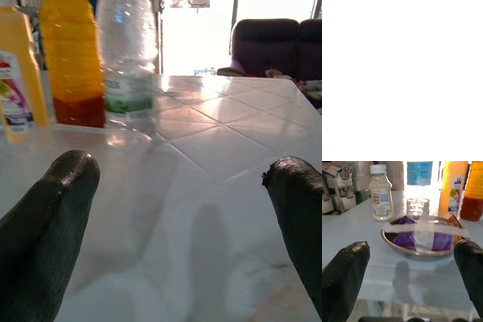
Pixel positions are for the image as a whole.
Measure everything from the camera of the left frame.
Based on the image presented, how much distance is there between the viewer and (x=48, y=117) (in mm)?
373

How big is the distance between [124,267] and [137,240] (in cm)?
2.5

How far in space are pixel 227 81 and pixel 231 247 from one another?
586 millimetres

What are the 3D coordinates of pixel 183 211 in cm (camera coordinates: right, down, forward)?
(1.9, 4.2, 22.9)

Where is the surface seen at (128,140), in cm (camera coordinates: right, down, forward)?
(-4.0, -2.5, 33.4)

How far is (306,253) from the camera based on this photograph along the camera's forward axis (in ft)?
0.251

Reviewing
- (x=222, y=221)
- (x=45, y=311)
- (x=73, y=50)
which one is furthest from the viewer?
(x=73, y=50)

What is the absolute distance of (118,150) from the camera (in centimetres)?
32.9

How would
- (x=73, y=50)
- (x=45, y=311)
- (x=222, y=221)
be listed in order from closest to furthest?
(x=45, y=311) < (x=222, y=221) < (x=73, y=50)

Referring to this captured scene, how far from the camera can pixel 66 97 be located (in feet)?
1.058

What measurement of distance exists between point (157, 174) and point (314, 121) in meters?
0.306

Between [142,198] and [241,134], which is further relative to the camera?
[241,134]

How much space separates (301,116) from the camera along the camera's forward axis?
0.460 m

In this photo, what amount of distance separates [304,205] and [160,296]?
11.6 cm

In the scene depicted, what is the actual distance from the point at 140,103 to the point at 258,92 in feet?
1.302

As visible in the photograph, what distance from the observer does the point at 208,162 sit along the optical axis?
1.011 feet

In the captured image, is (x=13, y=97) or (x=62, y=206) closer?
(x=62, y=206)

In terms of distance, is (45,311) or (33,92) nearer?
(45,311)

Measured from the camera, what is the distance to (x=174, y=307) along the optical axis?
0.512ft

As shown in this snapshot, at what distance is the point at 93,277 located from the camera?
173 mm

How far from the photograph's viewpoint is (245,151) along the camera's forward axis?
33.4 cm

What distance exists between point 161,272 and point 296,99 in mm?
515

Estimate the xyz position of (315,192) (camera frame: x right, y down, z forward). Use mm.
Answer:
(42, 9, 74)
